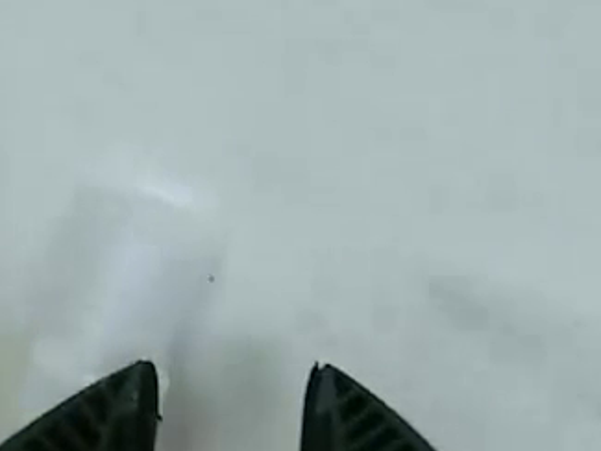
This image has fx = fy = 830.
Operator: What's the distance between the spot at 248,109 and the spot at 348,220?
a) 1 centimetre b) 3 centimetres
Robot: b
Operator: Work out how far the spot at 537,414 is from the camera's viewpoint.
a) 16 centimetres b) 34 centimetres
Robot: a
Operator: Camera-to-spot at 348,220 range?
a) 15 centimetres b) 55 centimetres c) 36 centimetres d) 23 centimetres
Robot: a
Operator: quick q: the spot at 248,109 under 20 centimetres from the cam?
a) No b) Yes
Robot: b
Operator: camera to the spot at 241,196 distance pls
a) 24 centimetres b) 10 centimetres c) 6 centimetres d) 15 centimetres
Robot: d
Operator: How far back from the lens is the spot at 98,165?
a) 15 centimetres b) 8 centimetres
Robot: a
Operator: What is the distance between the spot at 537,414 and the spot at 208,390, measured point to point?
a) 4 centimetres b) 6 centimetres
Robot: b
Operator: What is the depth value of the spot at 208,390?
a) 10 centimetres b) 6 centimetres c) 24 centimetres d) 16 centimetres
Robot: d
